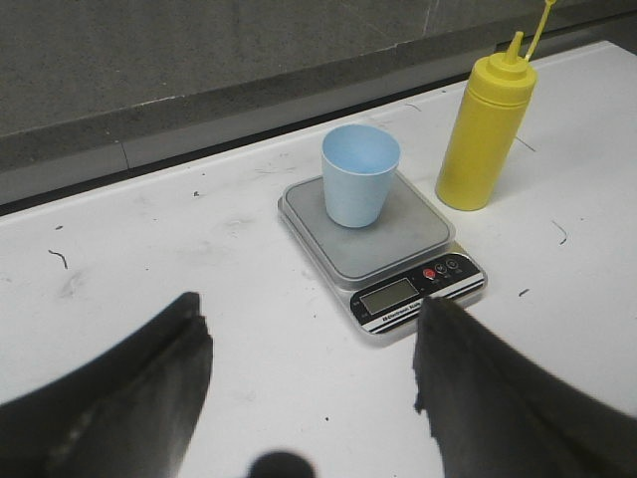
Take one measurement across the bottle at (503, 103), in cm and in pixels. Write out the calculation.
Physical size: about 6.0 cm
Edges: (465, 91), (525, 110)
Apparent size = sqrt((525 - 465)^2 + (110 - 91)^2) = 63 px
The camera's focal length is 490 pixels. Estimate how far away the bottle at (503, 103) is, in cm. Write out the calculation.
Distance = focal length * physical size / apparent size = 490 * 6.0 / 63 = 46.7 cm
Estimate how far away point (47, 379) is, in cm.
40.8
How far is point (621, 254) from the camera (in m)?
0.536
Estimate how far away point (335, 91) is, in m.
0.667
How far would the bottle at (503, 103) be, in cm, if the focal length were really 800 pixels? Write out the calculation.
Distance = focal length * physical size / apparent size = 800 * 6.0 / 63 = 76.2 cm
